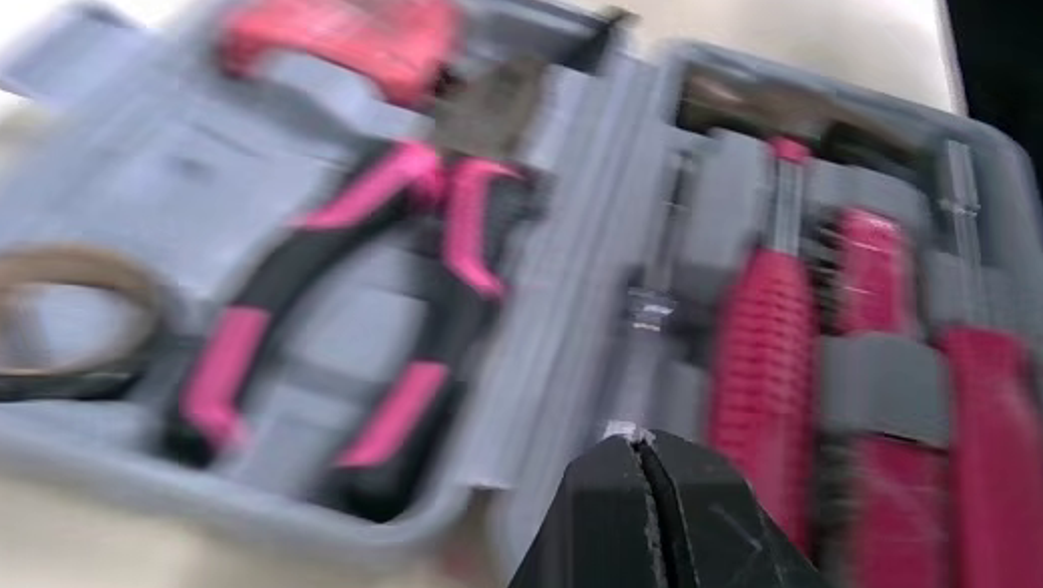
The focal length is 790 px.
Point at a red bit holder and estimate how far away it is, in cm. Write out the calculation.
Location: (384, 21)
Endpoints: (241, 6), (458, 45)
Size in the image = sqrt((458 - 241)^2 + (45 - 6)^2) = 220 px
Real size: about 6.1 cm
Depth = focal length * real size / size in the image = 790 * 6.1 / 220 = 21.9 cm
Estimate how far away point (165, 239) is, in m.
0.170
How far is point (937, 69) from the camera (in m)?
0.298
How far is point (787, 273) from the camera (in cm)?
19.1
